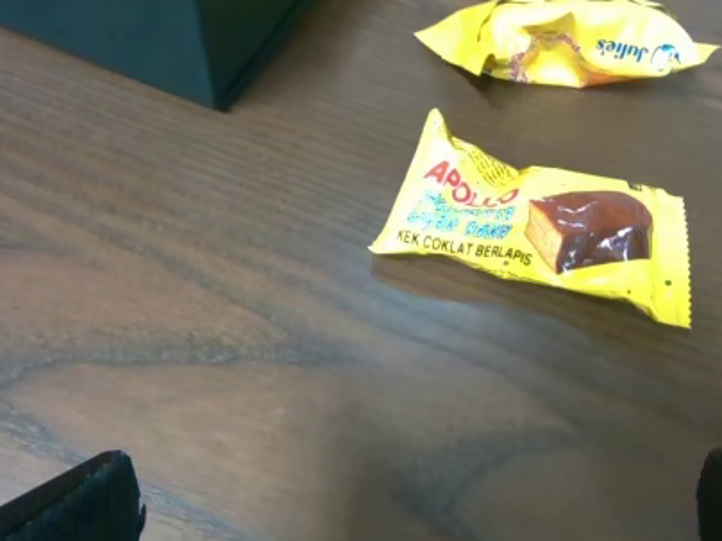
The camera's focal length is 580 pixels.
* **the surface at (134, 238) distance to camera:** 21 cm
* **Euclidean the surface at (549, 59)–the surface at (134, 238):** 18 cm
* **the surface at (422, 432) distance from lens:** 18 cm
